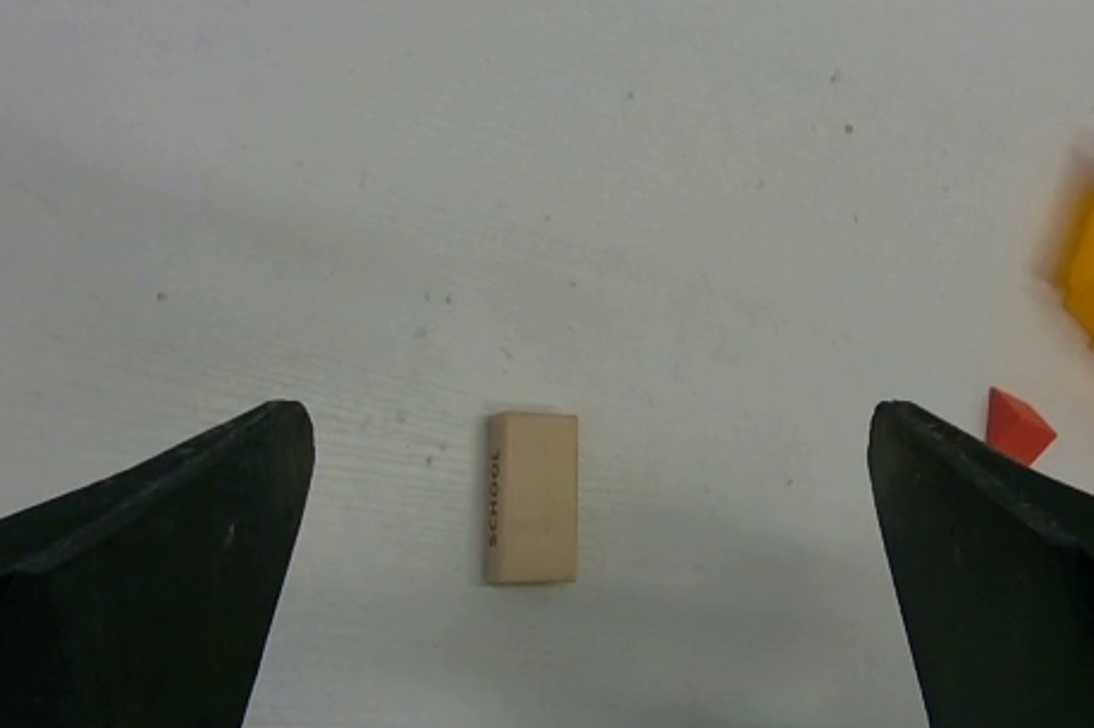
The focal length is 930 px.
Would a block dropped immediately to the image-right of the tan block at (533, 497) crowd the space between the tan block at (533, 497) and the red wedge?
Yes

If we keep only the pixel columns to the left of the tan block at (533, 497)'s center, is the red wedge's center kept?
No

